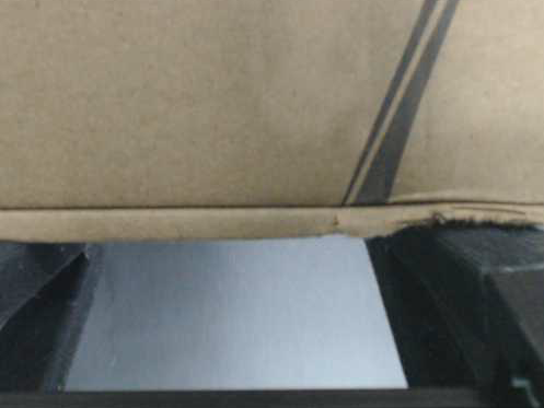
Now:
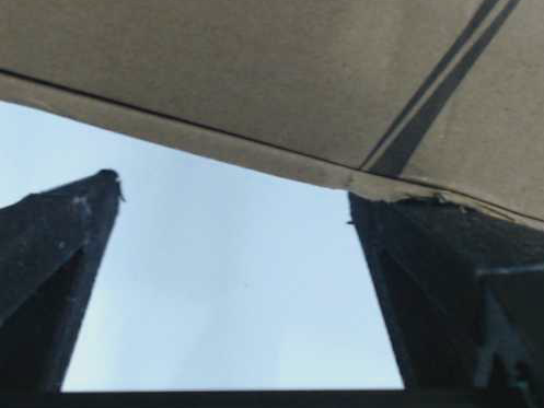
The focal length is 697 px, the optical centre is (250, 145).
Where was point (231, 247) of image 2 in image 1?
out of view
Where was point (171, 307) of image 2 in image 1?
out of view
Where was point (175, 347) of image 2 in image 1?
out of view
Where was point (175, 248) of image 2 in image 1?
out of view
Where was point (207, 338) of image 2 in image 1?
out of view
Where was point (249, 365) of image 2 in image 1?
out of view
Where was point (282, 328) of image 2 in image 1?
out of view
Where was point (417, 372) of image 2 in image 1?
on the gripper
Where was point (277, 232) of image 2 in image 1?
out of view
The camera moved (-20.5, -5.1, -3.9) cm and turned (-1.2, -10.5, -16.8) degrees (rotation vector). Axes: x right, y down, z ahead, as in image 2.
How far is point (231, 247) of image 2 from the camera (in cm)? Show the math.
Same point in image 1: out of view, so can't triangulate
Depth ≈ 25.4 cm
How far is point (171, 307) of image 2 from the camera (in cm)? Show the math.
Same point in image 1: out of view, so can't triangulate
Depth ≈ 25.9 cm
